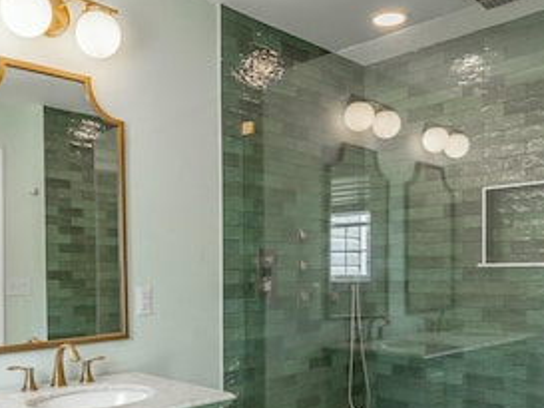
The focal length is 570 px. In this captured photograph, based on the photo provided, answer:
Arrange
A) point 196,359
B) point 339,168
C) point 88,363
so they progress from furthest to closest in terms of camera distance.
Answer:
1. point 339,168
2. point 196,359
3. point 88,363

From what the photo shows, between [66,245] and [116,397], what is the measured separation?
1.86ft

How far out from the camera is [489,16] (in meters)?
2.47

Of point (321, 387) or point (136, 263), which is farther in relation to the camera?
point (321, 387)

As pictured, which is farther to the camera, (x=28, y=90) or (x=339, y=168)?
(x=339, y=168)

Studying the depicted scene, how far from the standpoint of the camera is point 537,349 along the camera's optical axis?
224 centimetres

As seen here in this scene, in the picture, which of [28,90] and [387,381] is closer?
[28,90]

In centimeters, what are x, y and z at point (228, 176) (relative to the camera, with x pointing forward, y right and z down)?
(268, -21, -12)

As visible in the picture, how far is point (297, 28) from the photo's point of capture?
3.00 meters

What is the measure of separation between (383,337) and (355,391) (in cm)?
33

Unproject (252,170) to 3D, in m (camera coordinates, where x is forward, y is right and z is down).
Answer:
(2.79, -0.10, -0.15)

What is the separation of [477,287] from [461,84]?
0.85m

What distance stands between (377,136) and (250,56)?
0.71m

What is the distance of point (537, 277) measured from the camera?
7.62 feet

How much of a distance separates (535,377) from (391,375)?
0.69m

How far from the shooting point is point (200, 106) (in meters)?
2.59

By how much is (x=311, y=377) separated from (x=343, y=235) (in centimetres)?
72

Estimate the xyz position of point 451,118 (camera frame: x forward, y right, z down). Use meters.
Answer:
(2.56, 0.74, -0.34)

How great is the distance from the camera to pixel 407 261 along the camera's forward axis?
8.93 ft

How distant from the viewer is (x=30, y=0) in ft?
6.32

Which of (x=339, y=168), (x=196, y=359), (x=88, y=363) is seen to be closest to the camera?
(x=88, y=363)

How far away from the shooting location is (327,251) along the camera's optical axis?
2824 mm

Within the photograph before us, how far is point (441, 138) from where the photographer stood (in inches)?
103
